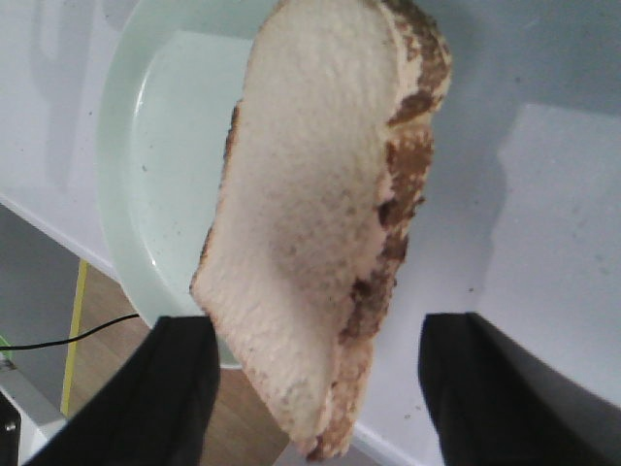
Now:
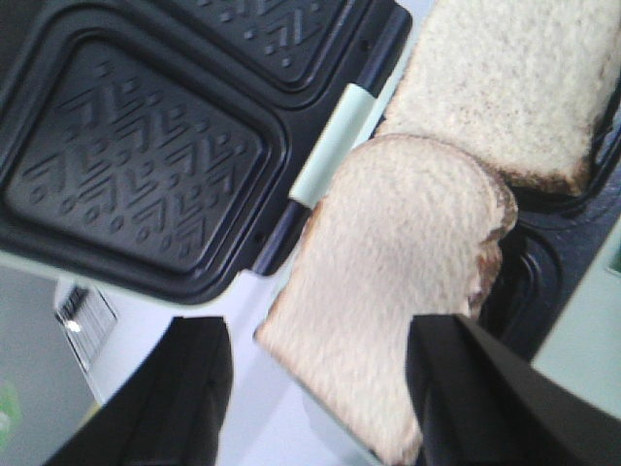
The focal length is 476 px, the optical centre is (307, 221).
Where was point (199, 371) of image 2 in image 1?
on the gripper
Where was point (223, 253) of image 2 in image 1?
out of view
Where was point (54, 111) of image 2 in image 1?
out of view
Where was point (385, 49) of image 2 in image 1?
out of view
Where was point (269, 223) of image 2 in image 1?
out of view
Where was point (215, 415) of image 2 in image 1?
on the gripper
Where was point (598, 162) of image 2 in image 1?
out of view
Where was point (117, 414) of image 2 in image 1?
on the gripper
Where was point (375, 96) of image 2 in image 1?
out of view
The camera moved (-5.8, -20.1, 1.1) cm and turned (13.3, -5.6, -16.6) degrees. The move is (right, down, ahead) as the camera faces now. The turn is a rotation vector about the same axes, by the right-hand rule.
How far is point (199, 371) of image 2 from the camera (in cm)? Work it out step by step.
In image 1: it moves with the camera, so can't triangulate
Estimated depth ≈ 9.2 cm
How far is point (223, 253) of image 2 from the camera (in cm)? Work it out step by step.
In image 1: out of view, so can't triangulate
Estimated depth ≈ 27.9 cm
